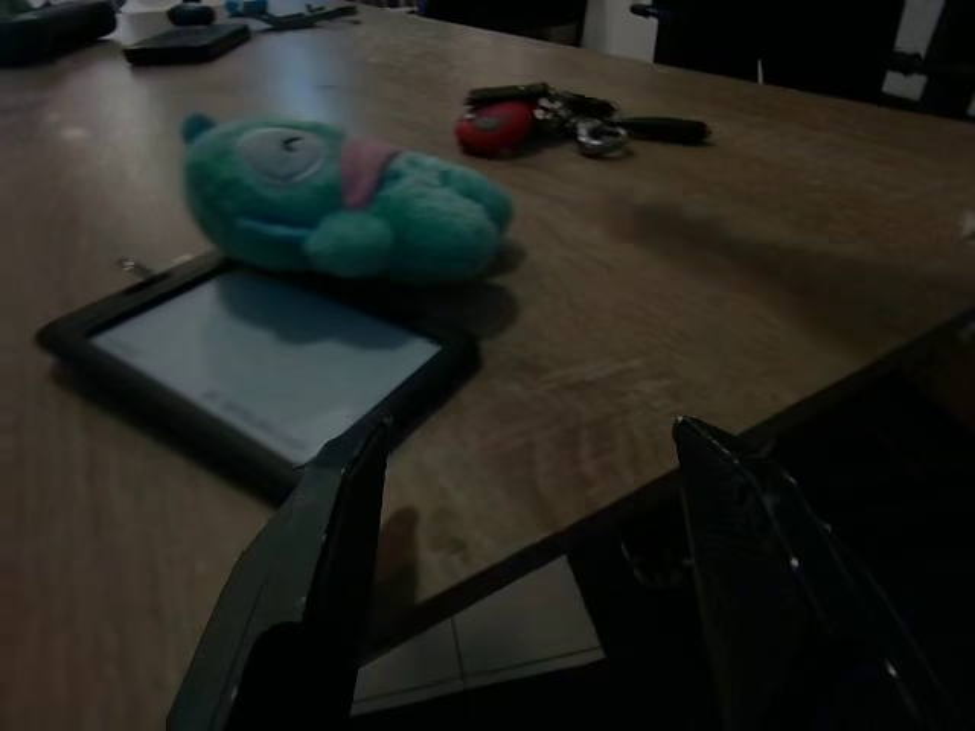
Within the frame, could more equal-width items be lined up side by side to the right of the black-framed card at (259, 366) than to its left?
yes
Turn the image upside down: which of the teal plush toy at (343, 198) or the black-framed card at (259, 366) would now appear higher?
the black-framed card
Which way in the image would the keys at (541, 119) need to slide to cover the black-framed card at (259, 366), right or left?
left
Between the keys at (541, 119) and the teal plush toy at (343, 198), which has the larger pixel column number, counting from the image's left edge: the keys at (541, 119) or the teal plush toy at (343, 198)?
the keys
